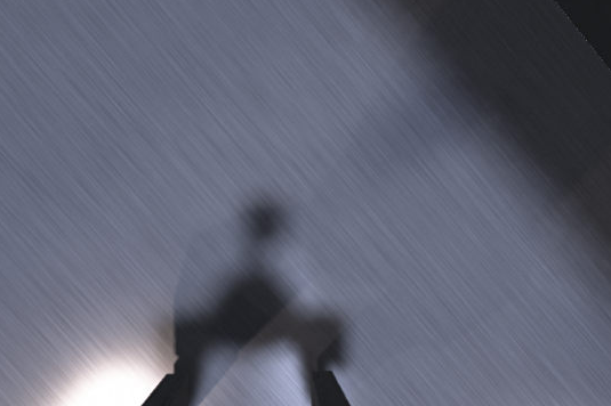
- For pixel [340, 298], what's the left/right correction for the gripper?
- Right 3.7 cm.
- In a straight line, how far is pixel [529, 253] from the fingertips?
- 12.8 cm.
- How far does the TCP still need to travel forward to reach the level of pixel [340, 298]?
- 0.6 cm.
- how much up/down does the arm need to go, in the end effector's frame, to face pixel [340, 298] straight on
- Up 3.7 cm.
